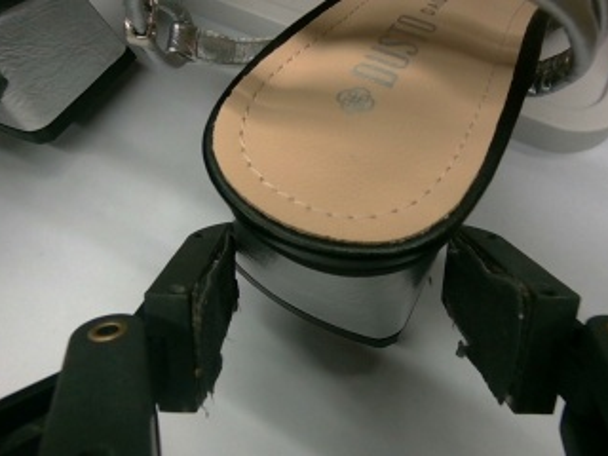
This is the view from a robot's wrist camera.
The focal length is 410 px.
Looking through the camera, pixel column 462, row 168 is about 7 centimeters away.
Pixel column 436, row 234 lies at roughly 7 centimeters from the camera.
In this photo, of pixel column 455, row 215 and pixel column 94, row 240, the one closer to the camera is pixel column 455, row 215.
The camera sees pixel column 582, row 21 at a depth of 8 centimeters.
Pixel column 276, row 377 appears at a camera distance of 12 centimeters.
Pixel column 377, row 263 is at a depth of 7 centimeters.
Between pixel column 94, row 240 and pixel column 462, row 168, the distance is 12 centimeters.
Straight-line distance, pixel column 276, row 377 to pixel column 582, row 21: 11 centimeters.
